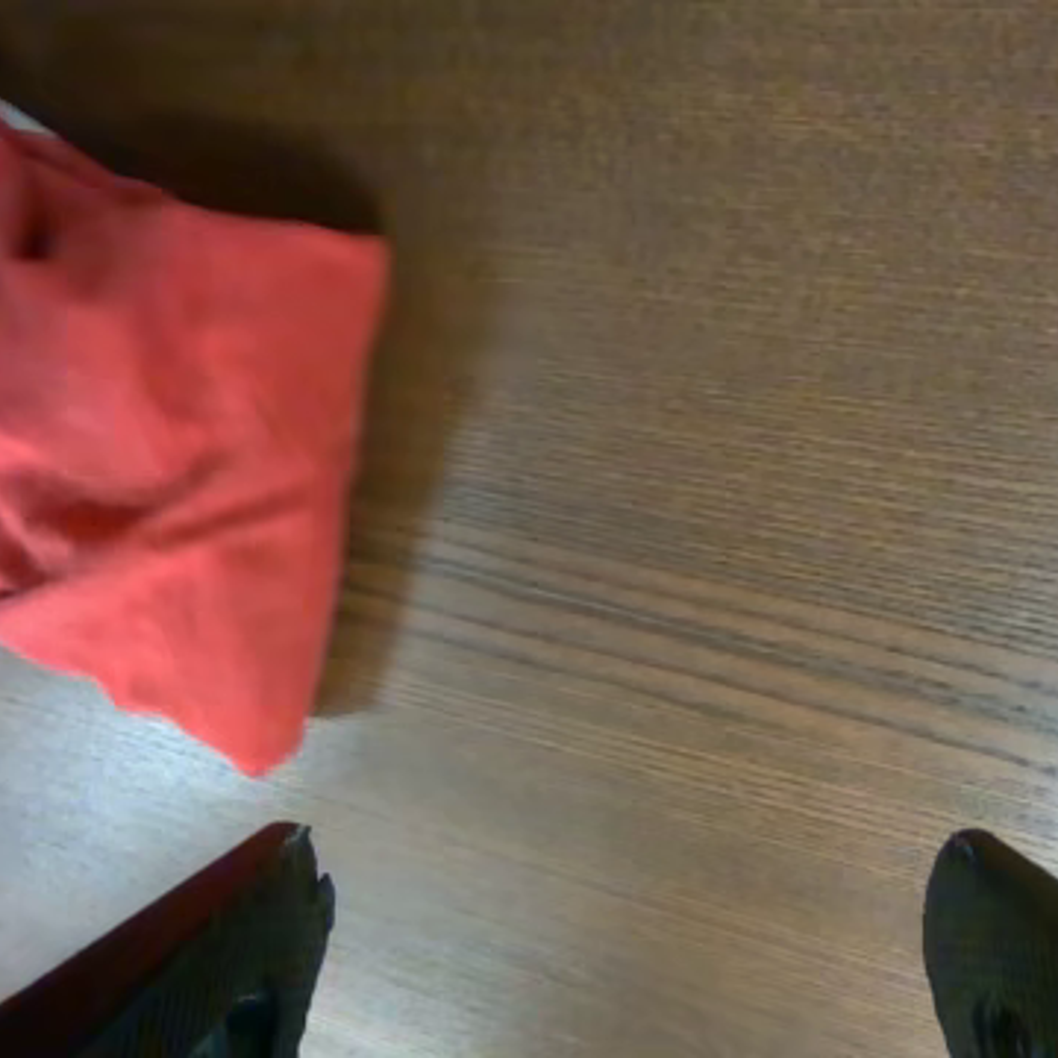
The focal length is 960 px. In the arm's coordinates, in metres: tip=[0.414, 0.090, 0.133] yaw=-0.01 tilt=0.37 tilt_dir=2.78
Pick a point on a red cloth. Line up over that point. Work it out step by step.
Red cloth: at (27, 357)
Spot straight below the gripper: (835, 507)
Offset right in the picture ≈ -0.178 m
Offset up in the picture ≈ 0.032 m
Picture right, in the arm's axes = (cos(yaw), sin(yaw)) = (cos(-0.01), sin(-0.01)) = (1.000, -0.010)
Picture up, in the arm's axes = (-sin(yaw), cos(yaw)) = (0.010, 1.000)
Move = offset right × picture right + offset up × picture up = -0.178 × (1.000, -0.010) + 0.032 × (0.010, 1.000) = (-0.178, 0.034) m
Goal = tip + move = (0.414, 0.090) + (-0.178, 0.034) = (0.236, 0.124) m
Distance to move = √((-0.178)² + 0.034²) = 0.181 m
Lined up already (within 0.02 m)? 0.181 ≥ 0.02, so no
